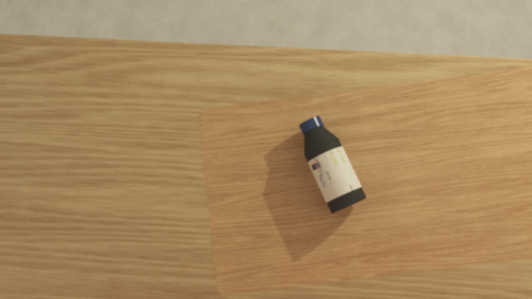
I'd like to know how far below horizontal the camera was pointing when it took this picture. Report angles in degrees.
81°
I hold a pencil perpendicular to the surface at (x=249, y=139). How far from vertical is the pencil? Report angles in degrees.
0°
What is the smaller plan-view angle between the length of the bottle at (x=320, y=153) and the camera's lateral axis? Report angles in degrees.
66°
